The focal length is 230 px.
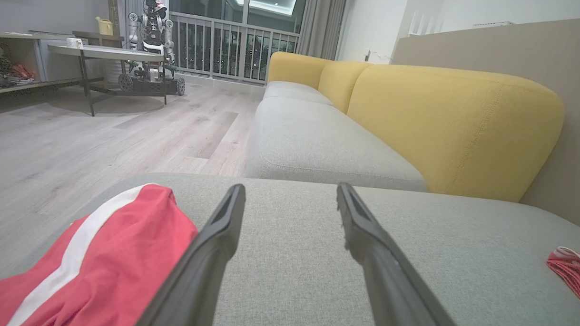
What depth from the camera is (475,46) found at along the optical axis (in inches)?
41.50

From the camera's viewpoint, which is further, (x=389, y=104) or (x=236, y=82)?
(x=236, y=82)

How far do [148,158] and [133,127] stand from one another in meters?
0.576

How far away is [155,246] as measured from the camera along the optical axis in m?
0.224

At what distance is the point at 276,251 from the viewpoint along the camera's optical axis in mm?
289

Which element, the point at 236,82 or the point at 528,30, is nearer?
the point at 528,30

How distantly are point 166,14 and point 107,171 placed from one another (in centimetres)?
313.3

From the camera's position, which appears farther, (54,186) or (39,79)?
(39,79)

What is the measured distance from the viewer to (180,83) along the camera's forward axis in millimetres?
2815

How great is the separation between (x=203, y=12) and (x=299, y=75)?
207.9cm

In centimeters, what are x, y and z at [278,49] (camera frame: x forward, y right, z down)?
(379.0, -18.2, -184.0)

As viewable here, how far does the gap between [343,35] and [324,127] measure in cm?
293.6

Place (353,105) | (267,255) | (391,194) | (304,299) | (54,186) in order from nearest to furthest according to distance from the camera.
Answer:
1. (304,299)
2. (267,255)
3. (391,194)
4. (54,186)
5. (353,105)

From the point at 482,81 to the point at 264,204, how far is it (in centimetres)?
75.0

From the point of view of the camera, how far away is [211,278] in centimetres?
6.6

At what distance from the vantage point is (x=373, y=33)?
2.251 metres

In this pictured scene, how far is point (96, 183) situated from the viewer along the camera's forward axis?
977 millimetres

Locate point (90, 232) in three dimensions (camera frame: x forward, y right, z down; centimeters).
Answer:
(22.8, -20.4, 7.1)

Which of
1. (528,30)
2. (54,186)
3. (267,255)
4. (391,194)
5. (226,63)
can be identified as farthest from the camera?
(226,63)

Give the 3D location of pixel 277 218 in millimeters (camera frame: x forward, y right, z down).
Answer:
(351, -19, 85)

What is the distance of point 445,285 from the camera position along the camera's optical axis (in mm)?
273

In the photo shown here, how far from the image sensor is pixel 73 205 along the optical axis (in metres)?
0.832

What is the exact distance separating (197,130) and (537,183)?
1.877 m
